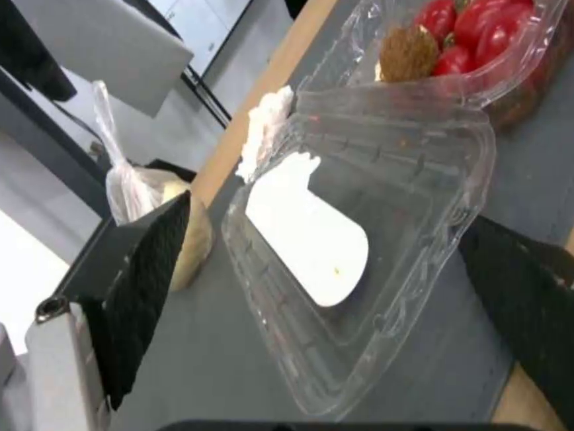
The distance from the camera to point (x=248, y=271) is 0.238 meters.
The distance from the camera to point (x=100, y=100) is 0.324 meters.
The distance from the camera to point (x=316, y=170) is 0.234 meters.
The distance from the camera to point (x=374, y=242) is 0.157 meters.
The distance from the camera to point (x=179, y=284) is 0.315 meters.
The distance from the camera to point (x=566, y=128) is 0.115 meters.
